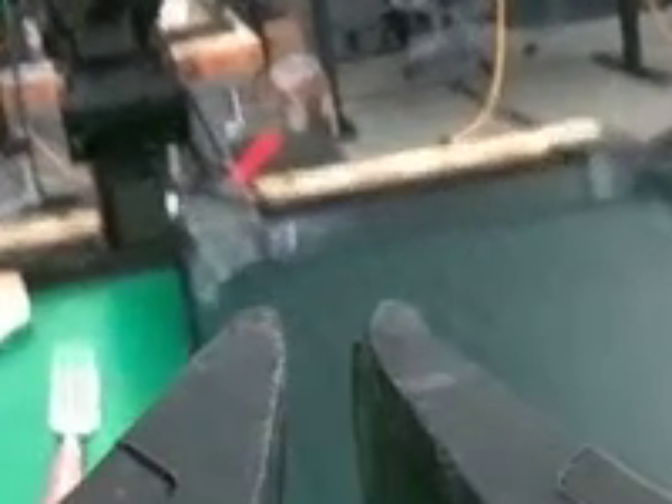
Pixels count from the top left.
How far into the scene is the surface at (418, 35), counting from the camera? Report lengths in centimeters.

Maybe 556.3 cm.

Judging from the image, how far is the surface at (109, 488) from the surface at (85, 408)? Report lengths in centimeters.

Approximately 52.0 cm.

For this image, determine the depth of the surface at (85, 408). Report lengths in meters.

0.570 m, roughly.

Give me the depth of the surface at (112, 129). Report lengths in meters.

It's 0.739 m away.

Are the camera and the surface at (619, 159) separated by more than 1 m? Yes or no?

No

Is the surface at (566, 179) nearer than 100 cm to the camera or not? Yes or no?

Yes

